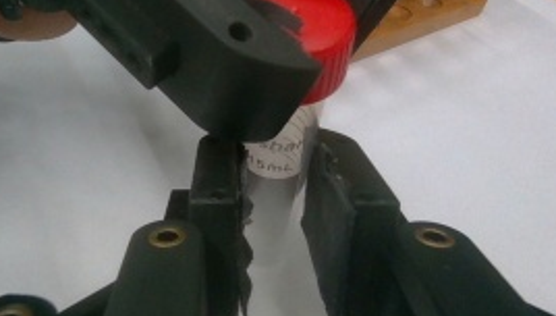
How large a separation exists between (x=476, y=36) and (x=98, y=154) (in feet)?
0.916

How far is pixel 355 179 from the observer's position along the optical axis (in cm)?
8.2

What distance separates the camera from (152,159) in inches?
9.80

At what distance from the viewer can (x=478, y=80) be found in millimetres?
313

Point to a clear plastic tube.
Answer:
(279, 167)

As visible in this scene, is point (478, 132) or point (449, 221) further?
point (478, 132)

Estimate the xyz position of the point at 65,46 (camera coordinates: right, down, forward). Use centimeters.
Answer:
(-15.3, -8.0, 30.6)

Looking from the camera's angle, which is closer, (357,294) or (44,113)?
(357,294)

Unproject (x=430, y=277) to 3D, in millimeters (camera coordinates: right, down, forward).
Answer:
(20, 16, 64)

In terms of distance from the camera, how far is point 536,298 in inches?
8.54

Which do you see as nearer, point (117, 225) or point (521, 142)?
point (117, 225)

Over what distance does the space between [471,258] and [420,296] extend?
11 millimetres

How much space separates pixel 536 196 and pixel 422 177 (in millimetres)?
59

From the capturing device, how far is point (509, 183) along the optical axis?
258 mm

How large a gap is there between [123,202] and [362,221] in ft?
0.595

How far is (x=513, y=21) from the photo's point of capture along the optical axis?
1.185 feet

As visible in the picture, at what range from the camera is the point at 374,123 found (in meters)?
0.280

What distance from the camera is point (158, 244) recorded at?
0.068 m
